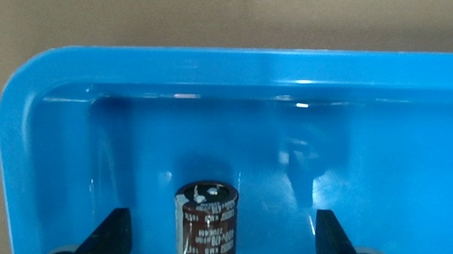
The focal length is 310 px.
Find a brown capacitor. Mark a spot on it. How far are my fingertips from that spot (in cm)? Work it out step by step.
Where the fingertips would meet: at (223, 227), depth ≈ 16.4 cm
Brown capacitor: at (209, 251), depth ≈ 14.0 cm
Ahead = object depth − fingertip depth = 14.0 − 16.4 = -2.4 cm
Right of the fingertips ≈ -0.5 cm
Down from the fingertips ≈ 0.2 cm
Distance = √(ahead² + right² + down²) = √((-2.4)² + (-0.5)² + 0.2²) = 2.5 cm
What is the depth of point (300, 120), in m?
0.156
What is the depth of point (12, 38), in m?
0.153
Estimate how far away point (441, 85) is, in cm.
12.2
